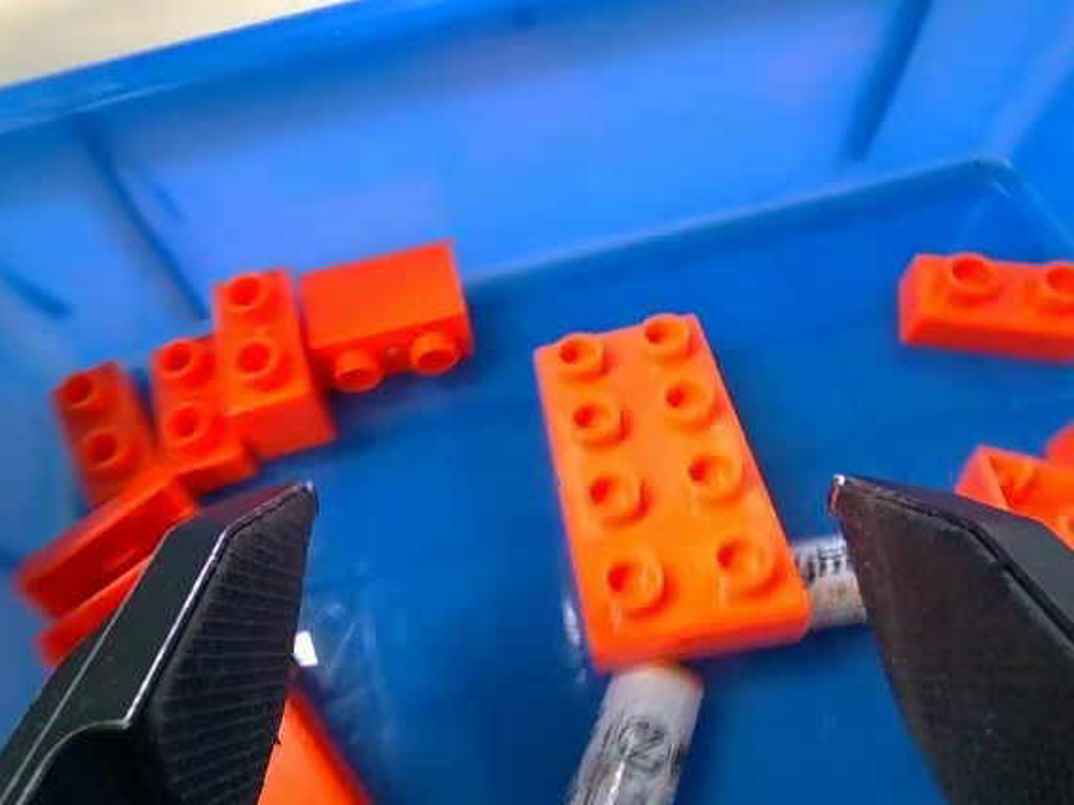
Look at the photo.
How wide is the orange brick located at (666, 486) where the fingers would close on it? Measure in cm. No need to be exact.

About 3 centimetres.

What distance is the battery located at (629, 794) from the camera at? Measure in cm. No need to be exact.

About 11 centimetres.

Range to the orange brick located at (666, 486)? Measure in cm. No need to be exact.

About 13 centimetres.

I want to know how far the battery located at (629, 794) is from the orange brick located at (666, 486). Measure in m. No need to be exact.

About 0.05 metres.

